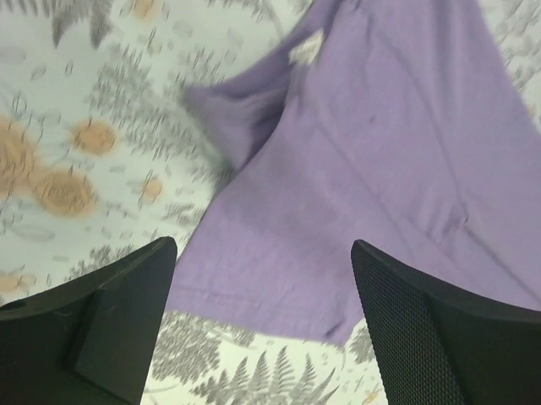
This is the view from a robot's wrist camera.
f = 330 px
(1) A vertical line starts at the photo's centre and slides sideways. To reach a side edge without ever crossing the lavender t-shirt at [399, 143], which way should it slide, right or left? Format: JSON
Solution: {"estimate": "left"}
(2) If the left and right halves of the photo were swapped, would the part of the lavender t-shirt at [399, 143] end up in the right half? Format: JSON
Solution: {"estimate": "no"}
